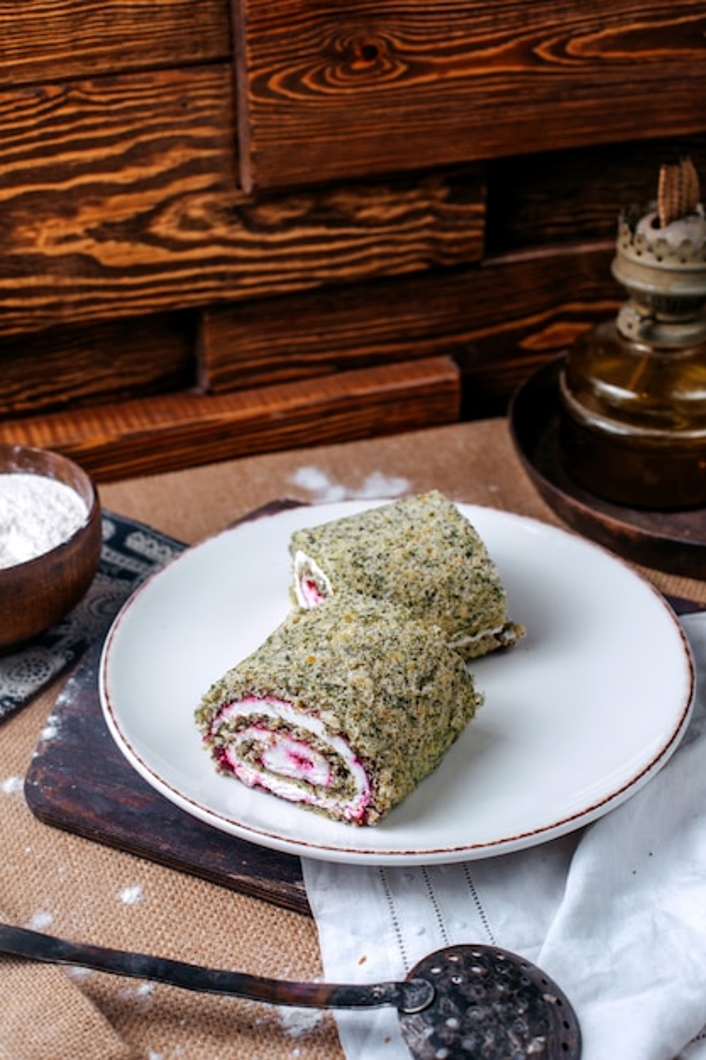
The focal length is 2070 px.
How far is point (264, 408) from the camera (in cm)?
117.8
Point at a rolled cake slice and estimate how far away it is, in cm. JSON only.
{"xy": [339, 710], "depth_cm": 83.3}
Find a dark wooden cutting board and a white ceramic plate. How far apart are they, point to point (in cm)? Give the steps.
Dark wooden cutting board: at (134, 808), depth ≈ 88.1 cm
White ceramic plate: at (496, 766), depth ≈ 87.4 cm
Gap in the image plane ≈ 15.5 cm
Depth gap = 88.1 - 87.4 = 0.7 cm
Total distance = sqrt(gap in the image plane^2 + depth gap^2) = sqrt(15.5^2 + 0.7^2) = 15.5 cm
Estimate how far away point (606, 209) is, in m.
1.22
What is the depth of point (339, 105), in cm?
109.6
